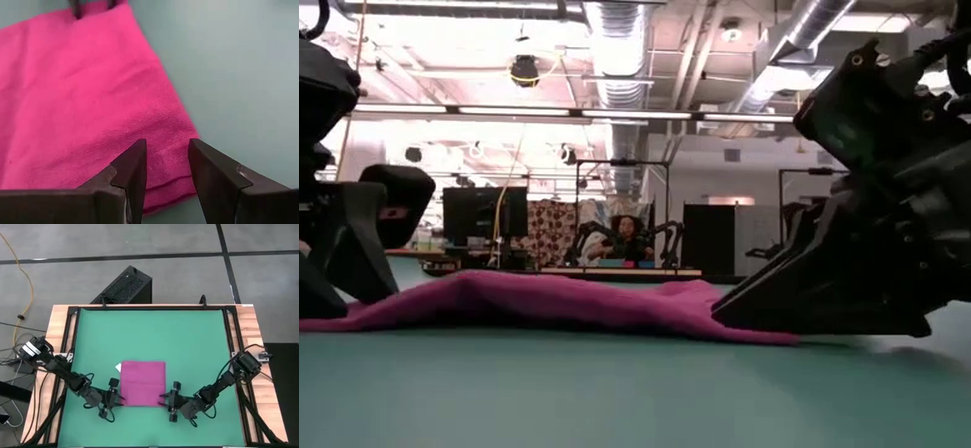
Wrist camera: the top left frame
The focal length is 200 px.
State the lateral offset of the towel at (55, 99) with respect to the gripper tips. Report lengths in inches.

Left by 3.2 in.

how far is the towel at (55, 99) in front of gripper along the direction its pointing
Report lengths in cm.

5.2 cm.

